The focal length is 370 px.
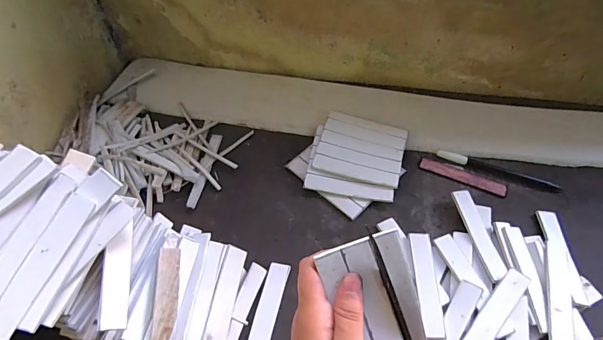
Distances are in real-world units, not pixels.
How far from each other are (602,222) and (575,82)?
0.204m

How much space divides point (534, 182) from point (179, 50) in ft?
1.744

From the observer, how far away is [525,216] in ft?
1.425

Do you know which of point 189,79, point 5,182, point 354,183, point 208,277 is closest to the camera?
point 5,182

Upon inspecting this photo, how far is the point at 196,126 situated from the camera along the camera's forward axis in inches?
20.12

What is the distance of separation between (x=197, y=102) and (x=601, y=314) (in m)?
0.541

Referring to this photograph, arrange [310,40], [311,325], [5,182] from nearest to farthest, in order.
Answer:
[311,325] < [5,182] < [310,40]

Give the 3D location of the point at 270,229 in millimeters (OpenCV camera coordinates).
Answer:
(-36, 69, 421)

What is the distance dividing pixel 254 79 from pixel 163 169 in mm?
214

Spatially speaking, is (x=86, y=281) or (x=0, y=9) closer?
(x=86, y=281)

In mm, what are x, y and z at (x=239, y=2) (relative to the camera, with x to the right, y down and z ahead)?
(-83, -223, 489)

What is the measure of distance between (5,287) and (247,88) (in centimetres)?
39.4

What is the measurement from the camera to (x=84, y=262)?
28.8 centimetres

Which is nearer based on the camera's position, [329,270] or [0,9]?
[329,270]

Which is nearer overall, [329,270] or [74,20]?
[329,270]

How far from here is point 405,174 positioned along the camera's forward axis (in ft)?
1.530

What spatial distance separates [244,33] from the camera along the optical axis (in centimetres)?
52.7

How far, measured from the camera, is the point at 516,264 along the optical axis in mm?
379

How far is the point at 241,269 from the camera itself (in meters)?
0.373

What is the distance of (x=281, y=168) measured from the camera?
1.544ft

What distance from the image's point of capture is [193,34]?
54.3cm

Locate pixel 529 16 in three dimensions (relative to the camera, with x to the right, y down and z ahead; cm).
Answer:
(27.8, -18.7, 44.7)

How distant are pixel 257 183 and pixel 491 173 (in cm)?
29.6
